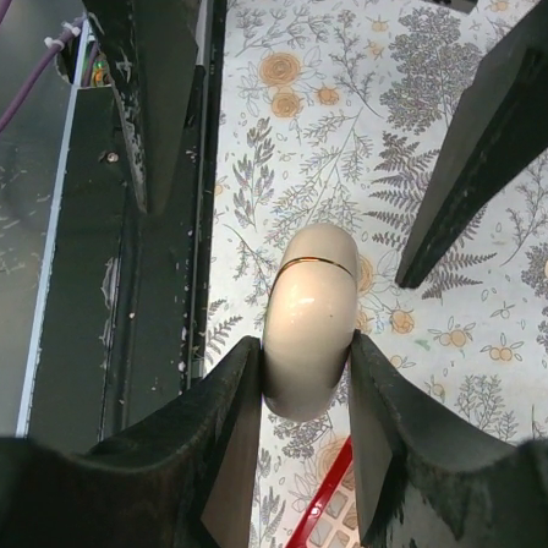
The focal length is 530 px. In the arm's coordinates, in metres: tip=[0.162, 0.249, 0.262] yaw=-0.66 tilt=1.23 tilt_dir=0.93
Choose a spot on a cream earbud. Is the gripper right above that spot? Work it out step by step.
Cream earbud: at (314, 301)
Going straight down, the gripper lands at: (304, 347)
Gap right in the picture ~ 0.005 m
Gap up in the picture ~ 0.005 m
Picture right, in the arm's axes = (cos(yaw), sin(yaw)) = (cos(-0.66), sin(-0.66)) = (0.790, -0.613)
Picture up, in the arm's axes = (-sin(yaw), cos(yaw)) = (0.613, 0.790)
Move = gap right * picture right + gap up * picture up = 0.005 * (0.790, -0.613) + 0.005 * (0.613, 0.790) = (0.007, 0.001) m
New position = tip + move = (0.162, 0.249) + (0.007, 0.001) = (0.169, 0.250) m
Length of the move = sqrt(0.007**2 + 0.001**2) = 0.007 m
Lined up (within 0.02 m)? 0.007 < 0.02, so yes
